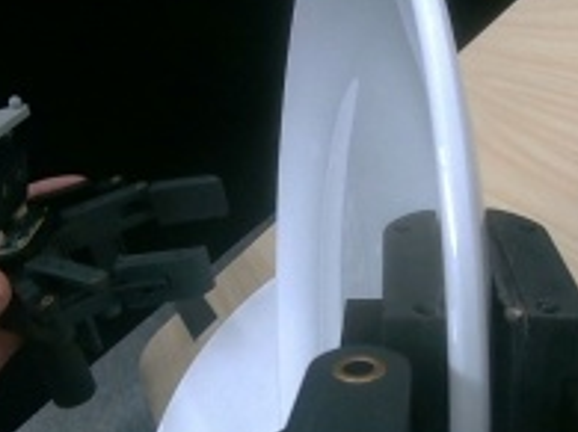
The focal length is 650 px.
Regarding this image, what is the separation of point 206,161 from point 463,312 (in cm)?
114.2

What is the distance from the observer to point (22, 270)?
1.042 feet

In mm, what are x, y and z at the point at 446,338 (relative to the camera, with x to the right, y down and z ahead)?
(20, 15, 78)

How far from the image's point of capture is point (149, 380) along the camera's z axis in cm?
42.2

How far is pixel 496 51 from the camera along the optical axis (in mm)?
425

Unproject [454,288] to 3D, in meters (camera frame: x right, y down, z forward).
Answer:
(0.021, 0.009, 0.078)

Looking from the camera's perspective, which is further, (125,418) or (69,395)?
(125,418)

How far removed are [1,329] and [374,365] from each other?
1.010 feet

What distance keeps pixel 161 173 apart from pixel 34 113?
218 millimetres

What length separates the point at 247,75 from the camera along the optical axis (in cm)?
117.4

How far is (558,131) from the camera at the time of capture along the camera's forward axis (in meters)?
0.340

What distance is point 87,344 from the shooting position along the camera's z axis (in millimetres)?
333

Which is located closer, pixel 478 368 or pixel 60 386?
pixel 478 368

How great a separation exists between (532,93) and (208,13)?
83.0 centimetres

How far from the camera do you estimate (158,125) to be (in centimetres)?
114.5

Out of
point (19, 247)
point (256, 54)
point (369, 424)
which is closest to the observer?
point (369, 424)

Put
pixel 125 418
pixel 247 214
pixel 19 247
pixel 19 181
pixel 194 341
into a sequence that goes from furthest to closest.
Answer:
pixel 125 418
pixel 247 214
pixel 194 341
pixel 19 181
pixel 19 247

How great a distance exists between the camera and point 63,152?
3.632 feet

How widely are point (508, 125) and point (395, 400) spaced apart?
333mm

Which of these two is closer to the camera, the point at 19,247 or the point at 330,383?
the point at 330,383

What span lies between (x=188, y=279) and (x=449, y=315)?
245 mm

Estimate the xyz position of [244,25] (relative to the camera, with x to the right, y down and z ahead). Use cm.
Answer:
(-7.2, -33.0, 114.1)

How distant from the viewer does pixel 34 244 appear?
0.331 m
